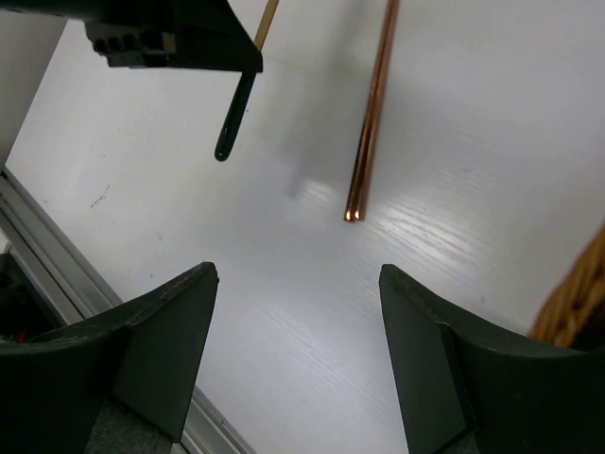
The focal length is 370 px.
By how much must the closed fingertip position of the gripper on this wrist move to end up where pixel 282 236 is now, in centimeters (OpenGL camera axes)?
(-1.8, 0.9, -16.2)

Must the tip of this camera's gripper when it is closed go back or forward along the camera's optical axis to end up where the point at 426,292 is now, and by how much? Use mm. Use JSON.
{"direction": "back", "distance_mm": 40}

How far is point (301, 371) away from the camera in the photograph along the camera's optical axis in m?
0.283

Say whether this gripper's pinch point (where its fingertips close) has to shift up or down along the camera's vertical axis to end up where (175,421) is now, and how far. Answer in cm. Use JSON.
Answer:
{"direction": "down", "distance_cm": 3.9}

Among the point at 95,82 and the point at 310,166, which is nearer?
the point at 310,166

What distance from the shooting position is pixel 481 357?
0.061 metres

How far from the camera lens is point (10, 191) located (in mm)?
566

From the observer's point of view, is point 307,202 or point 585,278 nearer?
point 585,278

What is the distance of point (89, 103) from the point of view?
494 millimetres

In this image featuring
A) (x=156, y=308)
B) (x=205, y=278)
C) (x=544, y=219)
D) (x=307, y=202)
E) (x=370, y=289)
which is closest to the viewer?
(x=156, y=308)

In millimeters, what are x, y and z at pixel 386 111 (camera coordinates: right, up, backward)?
(58, 87, -284)

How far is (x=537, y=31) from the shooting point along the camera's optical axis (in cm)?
24.2

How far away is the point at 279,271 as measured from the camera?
307 millimetres

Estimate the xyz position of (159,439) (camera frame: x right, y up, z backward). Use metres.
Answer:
(-0.040, -0.056, -0.096)

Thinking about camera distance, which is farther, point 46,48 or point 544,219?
point 46,48

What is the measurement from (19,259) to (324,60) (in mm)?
482

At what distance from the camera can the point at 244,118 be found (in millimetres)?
353

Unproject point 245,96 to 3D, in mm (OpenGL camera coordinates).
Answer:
(-48, 93, -268)

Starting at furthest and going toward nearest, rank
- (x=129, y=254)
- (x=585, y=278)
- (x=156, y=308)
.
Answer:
1. (x=129, y=254)
2. (x=585, y=278)
3. (x=156, y=308)

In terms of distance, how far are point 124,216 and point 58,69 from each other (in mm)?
311

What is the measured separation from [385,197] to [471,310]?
0.097 m

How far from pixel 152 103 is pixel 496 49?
35.6 centimetres

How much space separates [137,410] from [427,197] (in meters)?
0.222

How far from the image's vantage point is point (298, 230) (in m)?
0.305

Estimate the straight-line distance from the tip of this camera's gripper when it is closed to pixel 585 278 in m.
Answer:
0.127

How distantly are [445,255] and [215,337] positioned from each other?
208 millimetres

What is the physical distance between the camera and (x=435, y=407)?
3.29 inches
